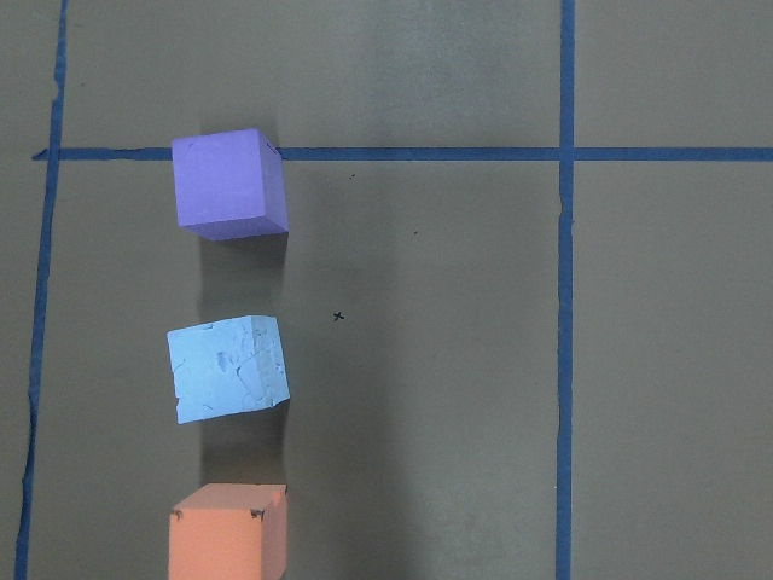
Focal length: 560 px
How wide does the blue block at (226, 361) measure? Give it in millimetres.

Maybe 76 millimetres.

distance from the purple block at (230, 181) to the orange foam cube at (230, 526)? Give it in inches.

They're about 8.6 inches apart.

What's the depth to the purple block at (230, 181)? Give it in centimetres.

Around 36.9 centimetres.

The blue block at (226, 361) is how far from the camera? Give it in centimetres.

It's about 36.3 centimetres away.

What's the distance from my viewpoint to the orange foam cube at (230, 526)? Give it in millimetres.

Estimated at 348 millimetres.

